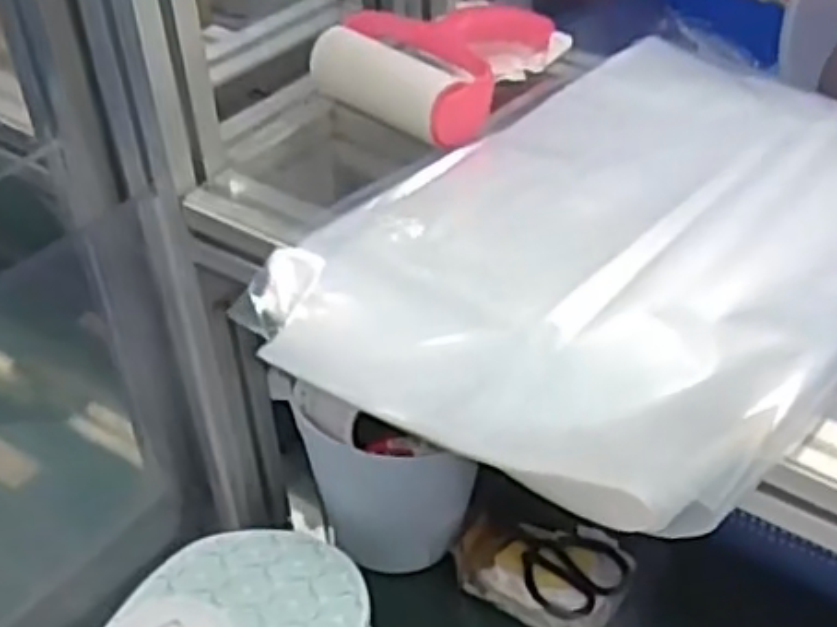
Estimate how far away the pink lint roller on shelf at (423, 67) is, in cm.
68.9
